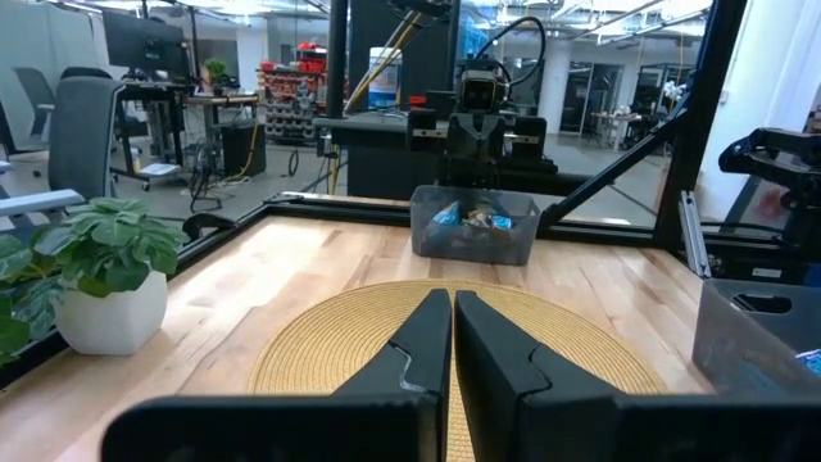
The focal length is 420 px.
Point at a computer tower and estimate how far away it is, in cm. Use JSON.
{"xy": [237, 134], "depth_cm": 397.4}
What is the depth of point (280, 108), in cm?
444.0
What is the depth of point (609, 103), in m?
4.086
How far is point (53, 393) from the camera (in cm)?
34.4
